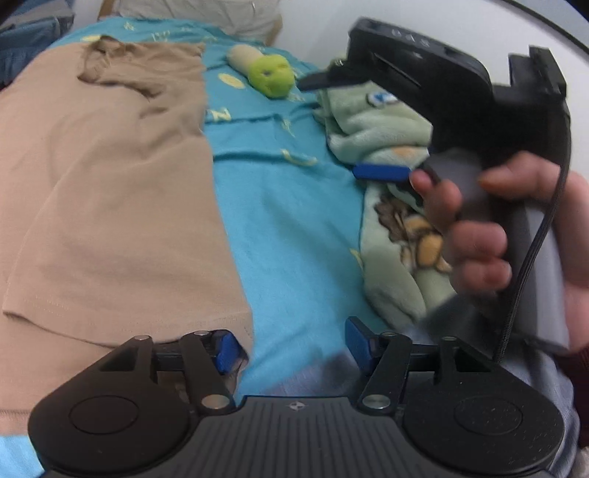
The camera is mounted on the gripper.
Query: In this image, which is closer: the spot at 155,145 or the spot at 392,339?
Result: Pretty sure it's the spot at 392,339.
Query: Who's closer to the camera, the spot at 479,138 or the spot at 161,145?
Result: The spot at 479,138 is closest.
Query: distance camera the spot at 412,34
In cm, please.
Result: It's 11 centimetres away.
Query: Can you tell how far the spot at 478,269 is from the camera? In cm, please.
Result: Estimated at 12 centimetres.
